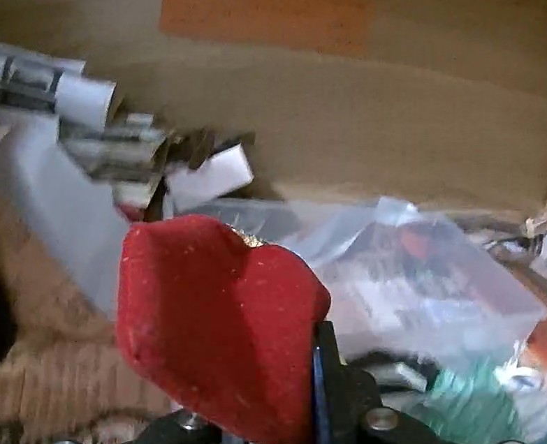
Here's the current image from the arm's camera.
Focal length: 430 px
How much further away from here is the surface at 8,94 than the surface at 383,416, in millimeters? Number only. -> 177
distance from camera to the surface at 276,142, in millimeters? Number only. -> 442
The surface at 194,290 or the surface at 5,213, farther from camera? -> surface at 5,213
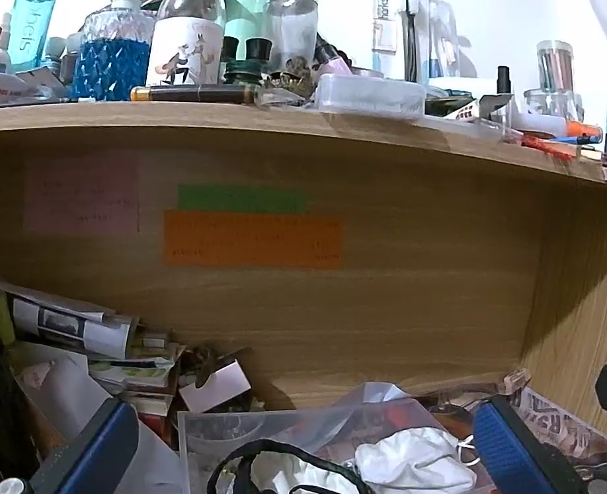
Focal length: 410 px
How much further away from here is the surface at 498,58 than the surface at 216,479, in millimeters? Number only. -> 253
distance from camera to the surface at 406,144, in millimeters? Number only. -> 250
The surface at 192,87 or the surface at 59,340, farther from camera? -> surface at 59,340
